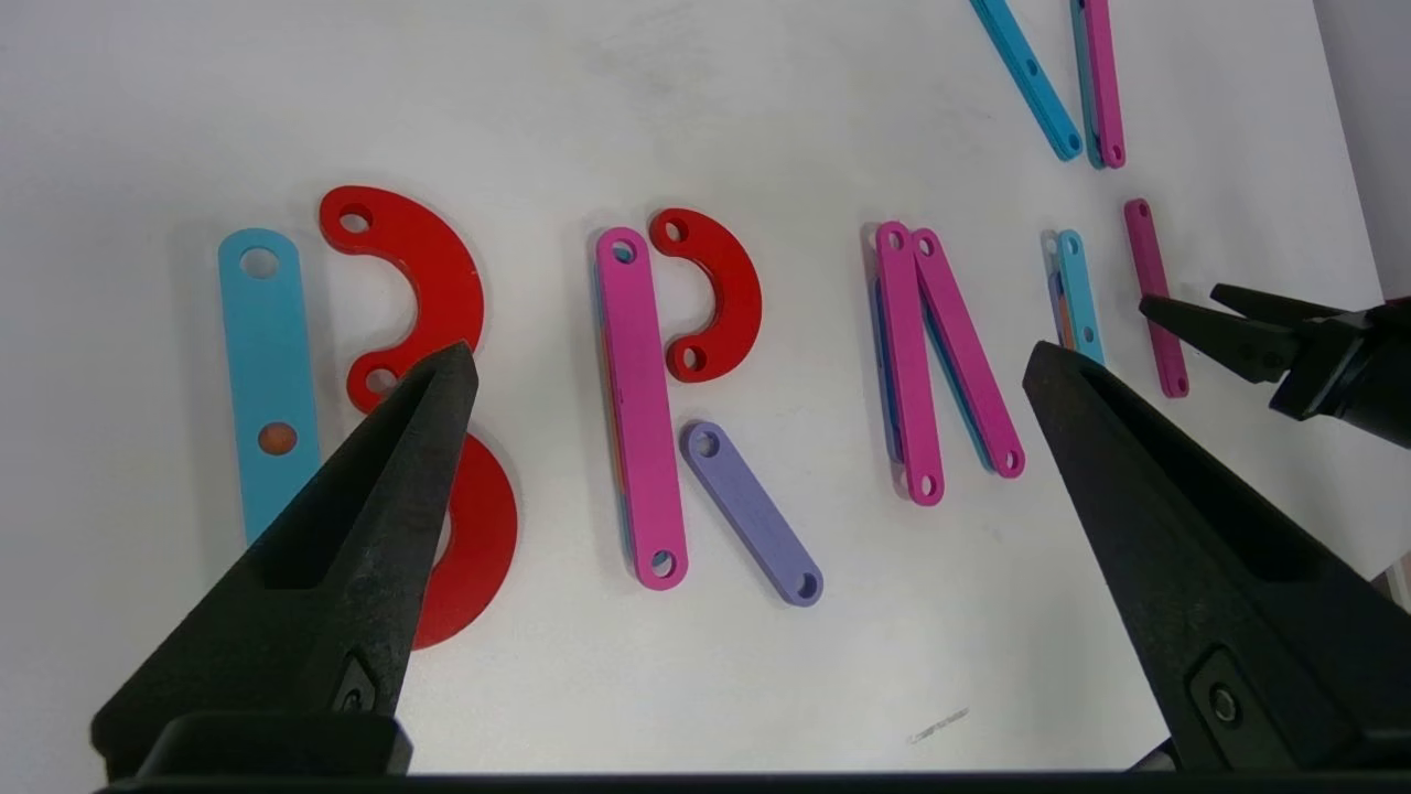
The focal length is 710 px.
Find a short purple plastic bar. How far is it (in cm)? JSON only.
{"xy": [938, 279], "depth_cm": 34.3}
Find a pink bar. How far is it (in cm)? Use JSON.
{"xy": [624, 277], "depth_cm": 25.9}
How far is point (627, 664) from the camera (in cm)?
25.2
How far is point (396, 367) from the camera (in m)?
0.22
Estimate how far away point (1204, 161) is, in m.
0.51
